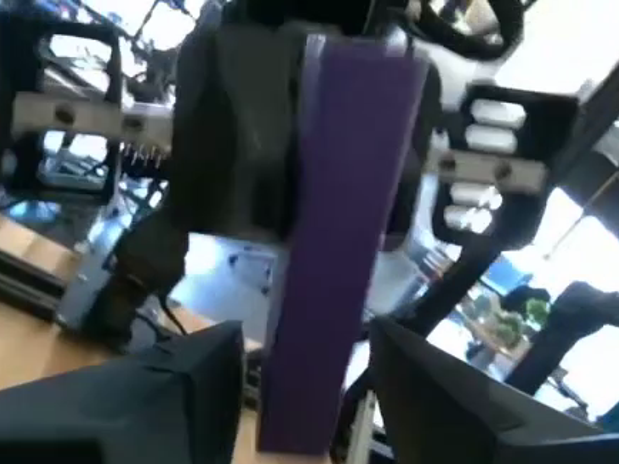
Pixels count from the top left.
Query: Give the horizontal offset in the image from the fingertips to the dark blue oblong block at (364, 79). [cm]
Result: Right by 0.5 centimeters
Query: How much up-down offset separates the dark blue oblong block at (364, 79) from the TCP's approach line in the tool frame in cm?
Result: Up by 5.8 centimeters
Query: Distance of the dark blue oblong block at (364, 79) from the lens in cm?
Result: 7.1 centimeters
